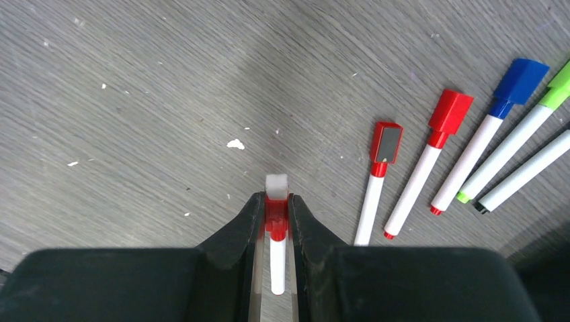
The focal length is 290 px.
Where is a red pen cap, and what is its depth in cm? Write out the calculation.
Pixel: (454, 103)
Endpoints: (433, 145), (459, 93)
Size in the image = sqrt((459 - 433)**2 + (145 - 93)**2) = 58 px
Actual size ~ 3.2 cm
Distance = focal length * actual size / size in the image = 290 * 3.2 / 58 = 16.0 cm
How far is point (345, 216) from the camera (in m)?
0.204
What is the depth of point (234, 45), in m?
0.159
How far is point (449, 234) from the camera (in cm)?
21.2
